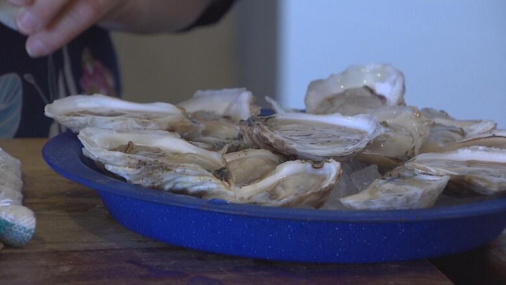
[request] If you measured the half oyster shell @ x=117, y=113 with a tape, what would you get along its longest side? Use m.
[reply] ~0.090 meters.
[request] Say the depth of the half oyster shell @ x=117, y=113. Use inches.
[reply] ~22.8 inches.
